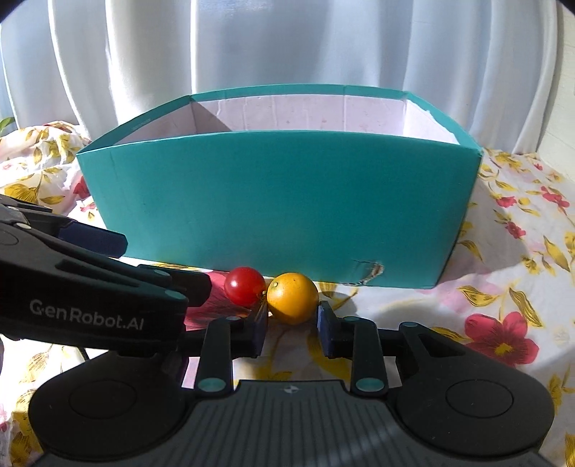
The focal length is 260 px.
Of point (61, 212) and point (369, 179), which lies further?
point (61, 212)

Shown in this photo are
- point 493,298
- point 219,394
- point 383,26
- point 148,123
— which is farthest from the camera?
point 383,26

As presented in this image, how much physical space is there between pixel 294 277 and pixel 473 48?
0.495m

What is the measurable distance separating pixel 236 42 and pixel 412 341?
0.432 meters

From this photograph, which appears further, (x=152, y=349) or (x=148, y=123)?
(x=148, y=123)

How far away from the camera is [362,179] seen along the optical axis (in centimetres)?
13.3

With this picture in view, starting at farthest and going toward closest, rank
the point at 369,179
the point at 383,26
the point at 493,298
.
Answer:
1. the point at 383,26
2. the point at 493,298
3. the point at 369,179

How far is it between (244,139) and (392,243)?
0.104 metres

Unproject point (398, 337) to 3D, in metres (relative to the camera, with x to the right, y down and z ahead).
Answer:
(0.038, 0.033, 0.084)

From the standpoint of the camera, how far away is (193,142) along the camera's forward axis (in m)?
0.134

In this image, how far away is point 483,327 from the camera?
0.144m

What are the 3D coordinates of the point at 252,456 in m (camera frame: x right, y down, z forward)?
(-0.007, 0.038, 0.036)

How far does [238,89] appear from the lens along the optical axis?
29.5 cm

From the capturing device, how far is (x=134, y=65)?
31.8 centimetres

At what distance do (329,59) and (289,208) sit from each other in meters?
0.341

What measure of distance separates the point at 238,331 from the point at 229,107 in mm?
308

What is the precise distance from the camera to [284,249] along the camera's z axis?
0.573 ft

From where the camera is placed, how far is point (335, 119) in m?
0.302

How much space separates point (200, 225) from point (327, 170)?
94 mm

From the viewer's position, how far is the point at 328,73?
14.50 inches

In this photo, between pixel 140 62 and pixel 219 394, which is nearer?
pixel 219 394

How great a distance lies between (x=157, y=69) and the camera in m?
0.336

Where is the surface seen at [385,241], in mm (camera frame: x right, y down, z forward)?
(57, -1, 156)
